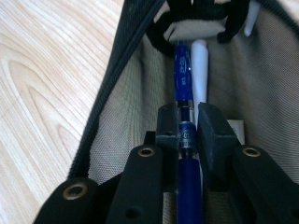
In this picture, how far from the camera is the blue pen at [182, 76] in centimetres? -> ~12.2 cm.
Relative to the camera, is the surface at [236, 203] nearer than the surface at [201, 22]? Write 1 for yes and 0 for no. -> 1
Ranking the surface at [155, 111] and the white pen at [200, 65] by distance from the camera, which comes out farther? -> The surface at [155, 111].
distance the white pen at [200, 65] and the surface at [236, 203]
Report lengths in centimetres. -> ~8.2 cm.
